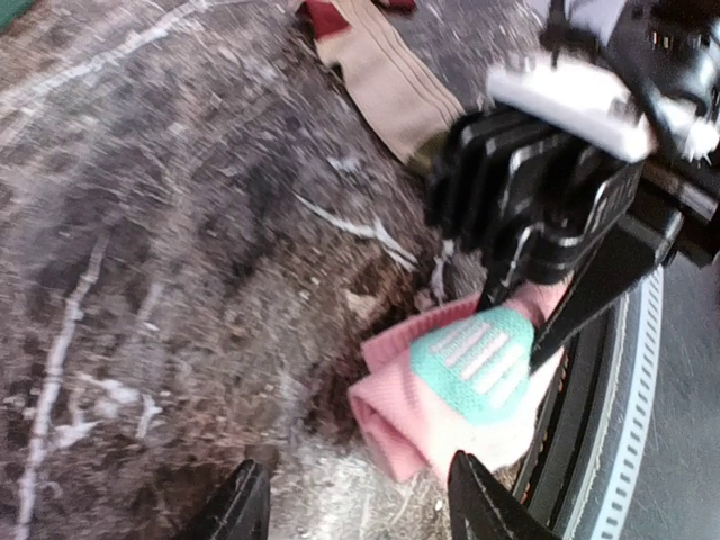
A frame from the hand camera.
Operator: Give me the in-plane correction for aiming the gripper at the tan sock. Use inches.
Robot: right: 1.3 inches, then up: 3.6 inches
Operator: With 10 inches more along my pointing direction, would I still be short of the tan sock? Yes or no?
Robot: no
